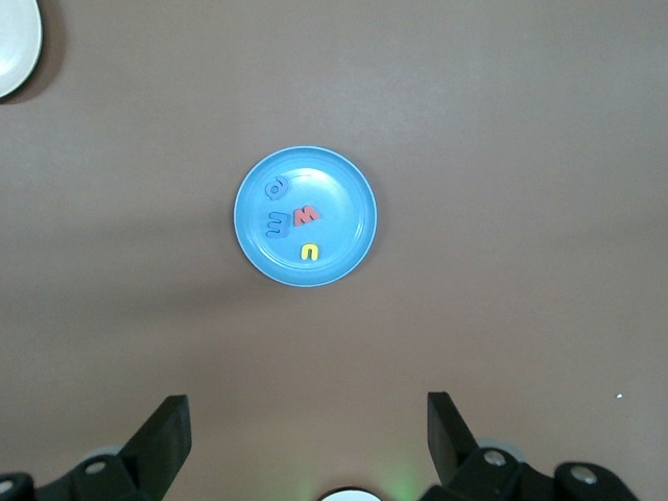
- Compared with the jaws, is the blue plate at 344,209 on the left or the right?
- Right.
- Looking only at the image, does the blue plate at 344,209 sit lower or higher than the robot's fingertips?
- Higher.
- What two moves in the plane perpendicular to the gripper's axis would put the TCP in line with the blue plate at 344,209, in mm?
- 27 mm right, 72 mm up.
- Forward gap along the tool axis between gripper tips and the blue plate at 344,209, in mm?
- 426 mm.
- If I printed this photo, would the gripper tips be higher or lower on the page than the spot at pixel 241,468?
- Higher.
